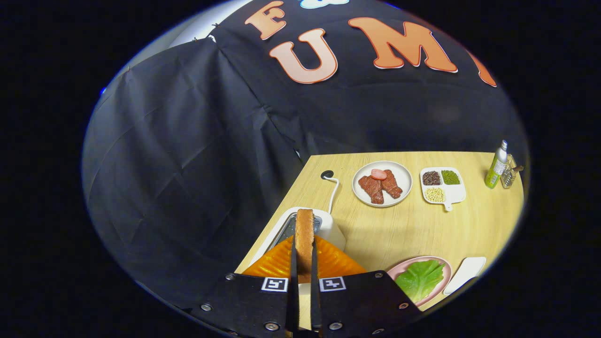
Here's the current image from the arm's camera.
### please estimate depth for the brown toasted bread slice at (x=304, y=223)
146 mm

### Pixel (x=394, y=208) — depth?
396 mm

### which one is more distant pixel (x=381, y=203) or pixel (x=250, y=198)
pixel (x=250, y=198)

